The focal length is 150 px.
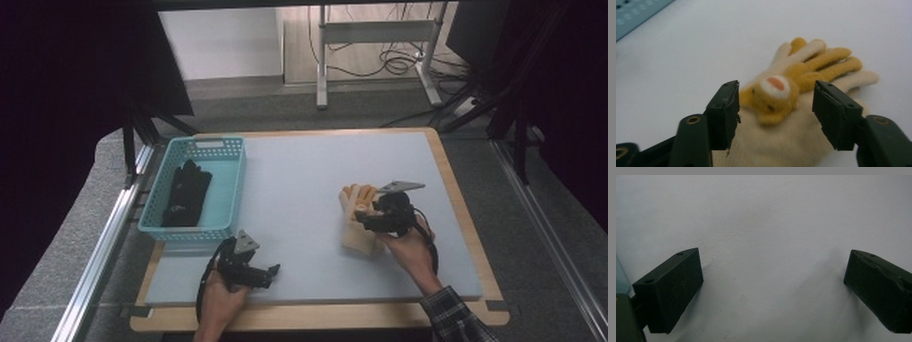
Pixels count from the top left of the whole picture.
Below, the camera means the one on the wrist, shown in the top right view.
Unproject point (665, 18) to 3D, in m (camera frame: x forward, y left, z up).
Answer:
(0.281, 0.184, 0.121)

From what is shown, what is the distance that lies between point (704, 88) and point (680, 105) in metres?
0.035

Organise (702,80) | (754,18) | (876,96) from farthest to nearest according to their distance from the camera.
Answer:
(754,18) → (702,80) → (876,96)

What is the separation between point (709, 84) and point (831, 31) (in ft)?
0.618

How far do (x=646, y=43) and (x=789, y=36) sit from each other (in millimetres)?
235

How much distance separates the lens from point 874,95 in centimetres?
16.7

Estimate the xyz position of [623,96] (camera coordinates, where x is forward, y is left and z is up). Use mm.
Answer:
(203, 188, -18)

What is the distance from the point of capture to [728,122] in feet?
0.238

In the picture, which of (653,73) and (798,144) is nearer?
(798,144)

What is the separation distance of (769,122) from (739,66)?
0.104 meters

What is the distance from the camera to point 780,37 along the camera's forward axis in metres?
0.225

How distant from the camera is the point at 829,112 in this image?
3.12 inches

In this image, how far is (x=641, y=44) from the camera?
0.823 ft

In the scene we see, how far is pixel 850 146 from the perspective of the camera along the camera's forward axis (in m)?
0.072

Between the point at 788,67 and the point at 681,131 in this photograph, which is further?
the point at 788,67

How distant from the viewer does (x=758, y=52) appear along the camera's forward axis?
215 millimetres

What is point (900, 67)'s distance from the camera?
18.1 cm
